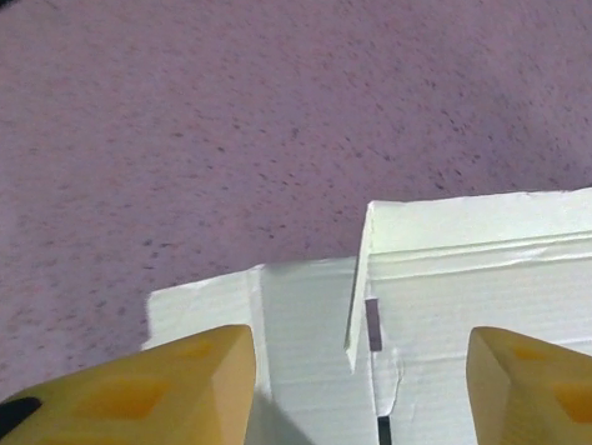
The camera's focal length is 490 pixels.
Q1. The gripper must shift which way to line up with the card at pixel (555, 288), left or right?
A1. Right.

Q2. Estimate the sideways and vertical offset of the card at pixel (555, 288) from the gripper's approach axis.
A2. Right by 73 millimeters, down by 49 millimeters.

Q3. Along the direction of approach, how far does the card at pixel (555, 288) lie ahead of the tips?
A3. 77 millimeters.

